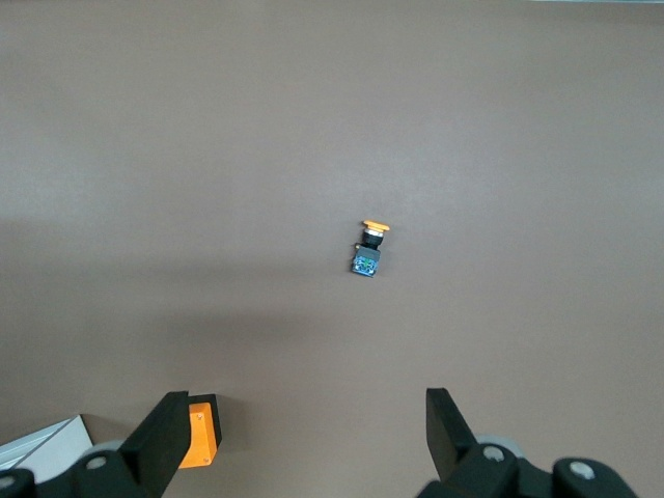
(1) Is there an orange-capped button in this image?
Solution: Yes
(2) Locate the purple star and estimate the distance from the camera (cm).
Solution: Purple star not visible
